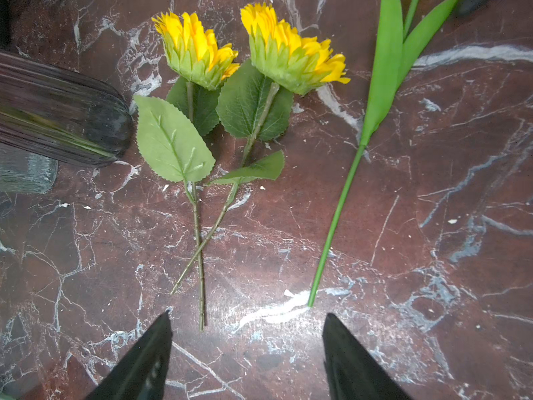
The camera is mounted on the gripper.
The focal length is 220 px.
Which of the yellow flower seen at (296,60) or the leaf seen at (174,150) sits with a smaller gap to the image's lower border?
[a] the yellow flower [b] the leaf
b
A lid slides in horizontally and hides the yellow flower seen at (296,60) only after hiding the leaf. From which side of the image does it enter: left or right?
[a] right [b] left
b
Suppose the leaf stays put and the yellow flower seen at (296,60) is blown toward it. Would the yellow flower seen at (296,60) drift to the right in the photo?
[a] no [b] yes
a
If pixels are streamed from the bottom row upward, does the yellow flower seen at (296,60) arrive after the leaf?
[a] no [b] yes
b
